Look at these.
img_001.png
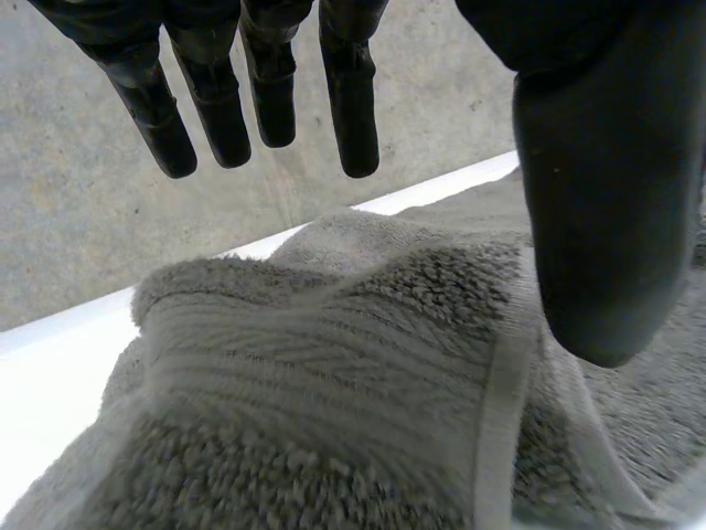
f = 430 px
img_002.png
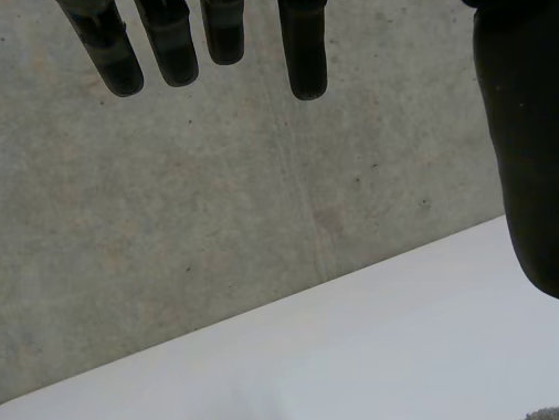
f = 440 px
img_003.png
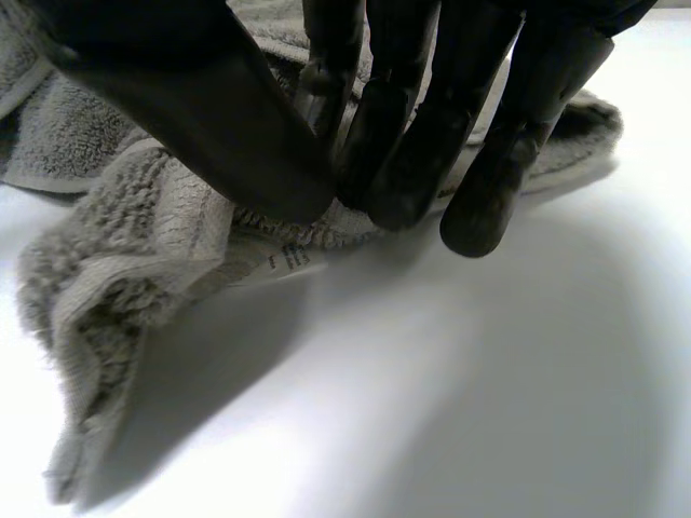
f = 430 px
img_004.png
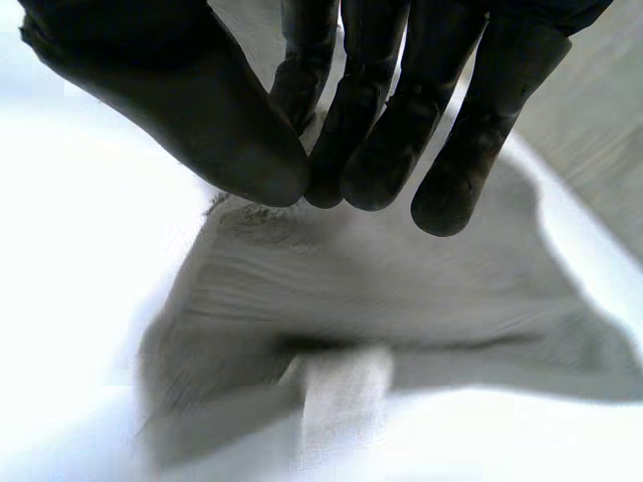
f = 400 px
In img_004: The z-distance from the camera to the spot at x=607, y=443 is 29 cm.
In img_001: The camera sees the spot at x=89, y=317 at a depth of 54 cm.
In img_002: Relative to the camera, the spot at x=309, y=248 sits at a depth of 73 cm.
